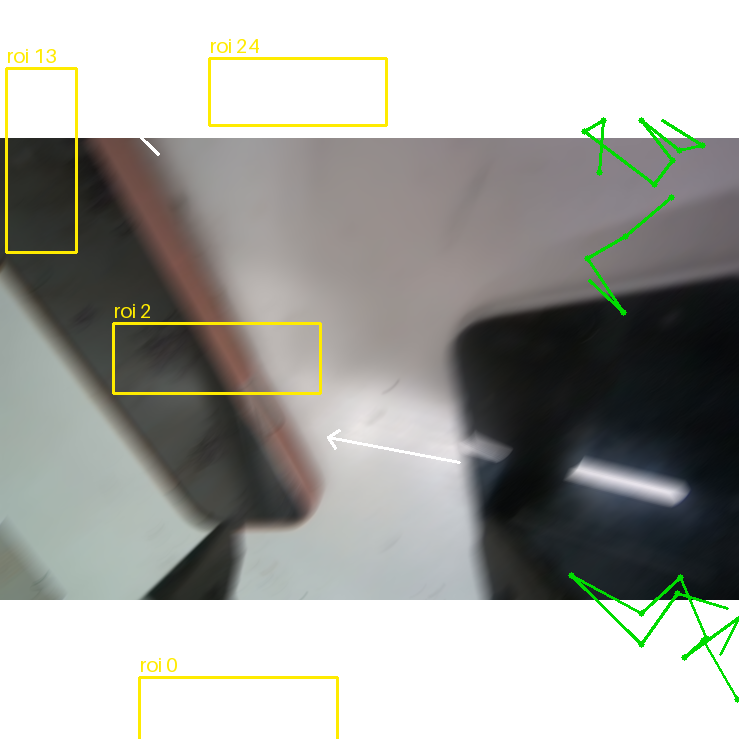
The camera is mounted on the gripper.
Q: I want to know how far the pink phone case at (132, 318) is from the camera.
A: 9.5 cm
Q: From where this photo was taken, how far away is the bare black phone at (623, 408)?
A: 6.9 cm
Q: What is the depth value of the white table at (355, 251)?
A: 7.8 cm
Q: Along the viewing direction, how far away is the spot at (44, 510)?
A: 21.9 cm
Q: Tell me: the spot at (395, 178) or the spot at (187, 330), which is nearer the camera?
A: The spot at (395, 178)
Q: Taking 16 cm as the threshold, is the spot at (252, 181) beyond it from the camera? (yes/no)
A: No
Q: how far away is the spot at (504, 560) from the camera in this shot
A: 8.1 cm
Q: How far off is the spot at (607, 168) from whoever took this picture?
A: 5.9 cm
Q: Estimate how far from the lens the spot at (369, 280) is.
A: 8.0 cm
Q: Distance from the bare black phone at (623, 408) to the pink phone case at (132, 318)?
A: 14.3 cm
